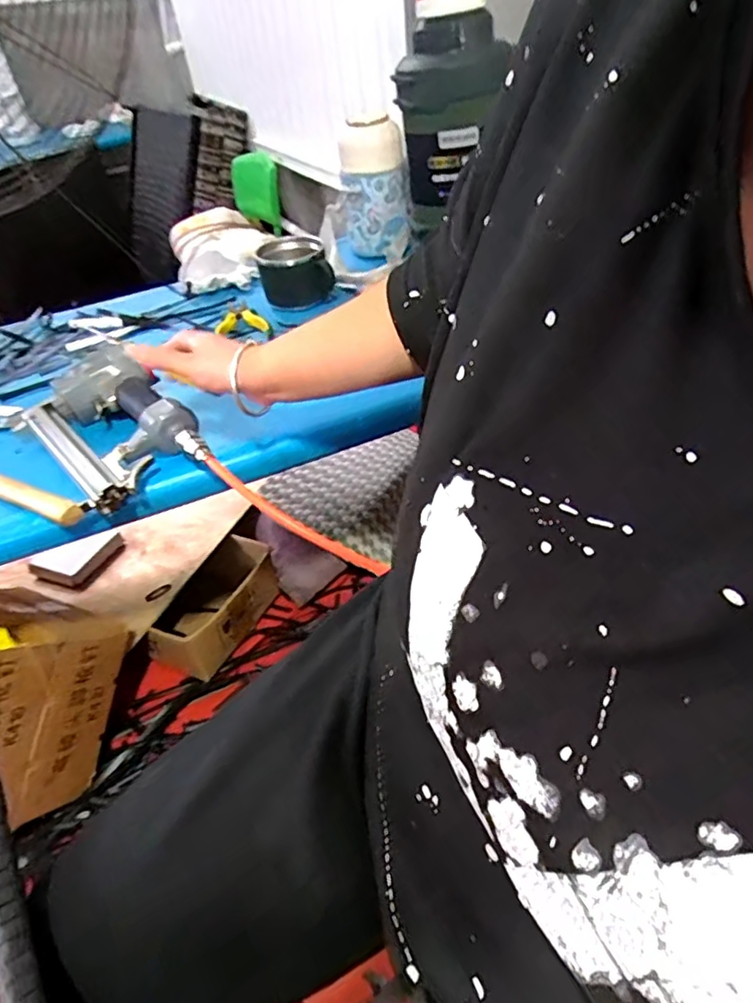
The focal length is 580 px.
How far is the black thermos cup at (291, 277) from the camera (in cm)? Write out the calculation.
Edge pixels: (259, 274), (334, 274)
True size ~ 11.6 cm
Apparent size = 334 - 259 = 75 px
Depth = focal length * true size / apparent size = 580 * 11.6 / 75 = 89.7 cm
